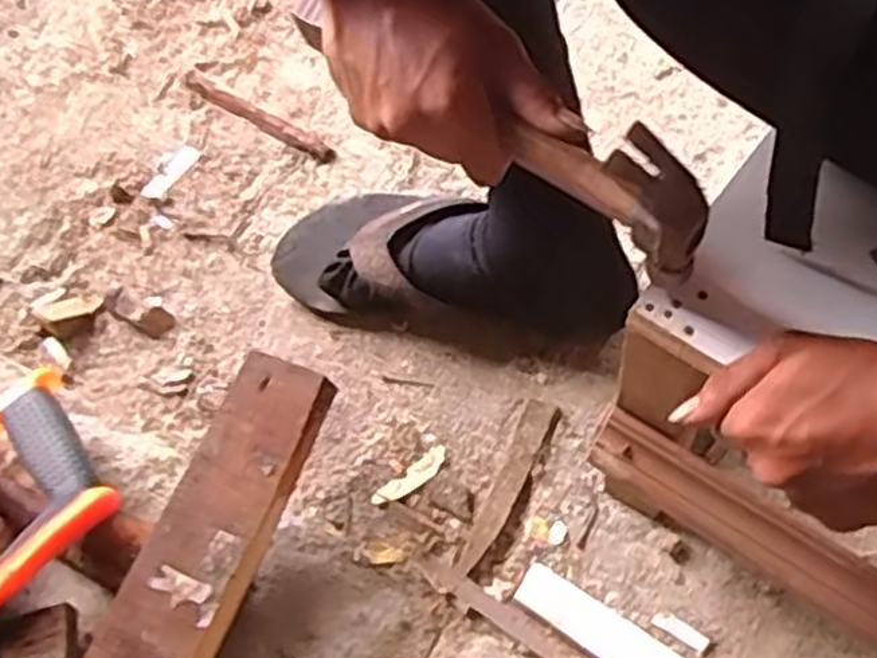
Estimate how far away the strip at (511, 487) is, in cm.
63.1
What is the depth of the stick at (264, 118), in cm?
81.3
